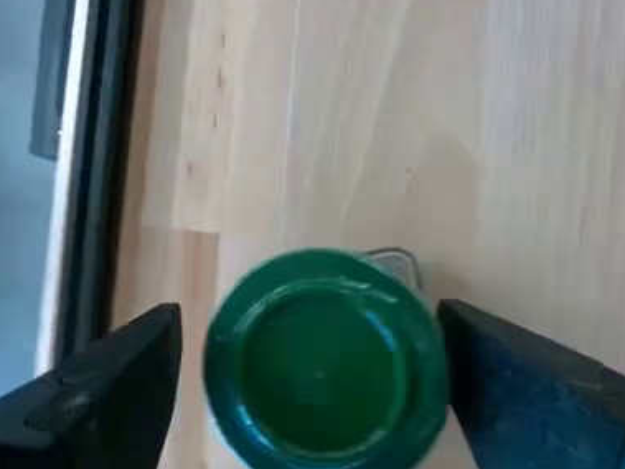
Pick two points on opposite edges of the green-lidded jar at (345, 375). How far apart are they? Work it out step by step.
Real span ≈ 4.2 cm
Edges: (217, 426), (444, 337)
Span in pixels = √((444 − 217)² + (426 − 337)²) = 244 px
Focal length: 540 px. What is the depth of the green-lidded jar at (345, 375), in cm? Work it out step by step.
Distance from the camera = focal length × real span ÷ span in pixels = 540 × 4.2 ÷ 244 = 9.3 cm
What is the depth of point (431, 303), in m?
0.191
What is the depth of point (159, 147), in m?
0.271
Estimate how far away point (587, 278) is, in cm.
17.8
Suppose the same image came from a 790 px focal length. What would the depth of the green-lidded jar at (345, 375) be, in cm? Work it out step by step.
Distance from the camera = focal length × real span ÷ span in pixels = 790 × 4.2 ÷ 244 = 13.6 cm
